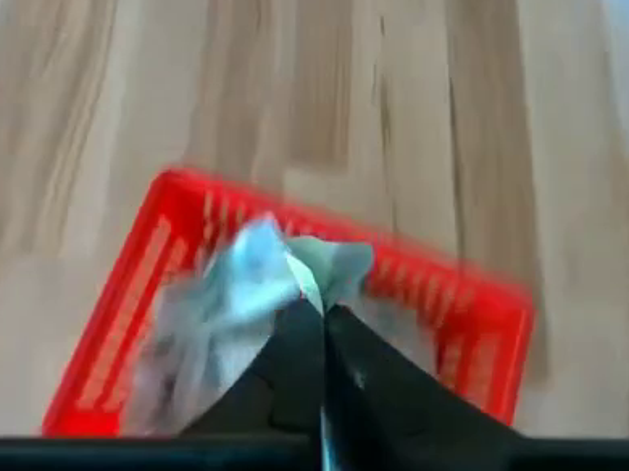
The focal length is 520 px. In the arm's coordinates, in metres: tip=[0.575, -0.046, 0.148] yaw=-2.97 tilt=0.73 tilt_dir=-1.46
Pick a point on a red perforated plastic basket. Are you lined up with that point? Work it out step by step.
Red perforated plastic basket: at (194, 213)
Where the gripper would land if lowered straight down: (286, 397)
Error right in the image ≈ -0.040 m
Error up in the image ≈ 0.071 m
Image right, in the arm's axes = (cos(yaw), sin(yaw)) = (cos(-2.97), sin(-2.97)) = (-0.985, -0.171)
Image up, in the arm's axes = (-sin(yaw), cos(yaw)) = (0.171, -0.985)
Move = error right * image right + error up * image up = -0.040 * (-0.985, -0.171) + 0.071 * (0.171, -0.985) = (0.052, -0.063) m
New position = tip + move = (0.575, -0.046) + (0.052, -0.063) = (0.627, -0.109) m
Distance to move = sqrt(0.052^2 + (-0.063)^2) = 0.082 m
Lined up (within 0.02 m)? 0.082 >= 0.02, so no
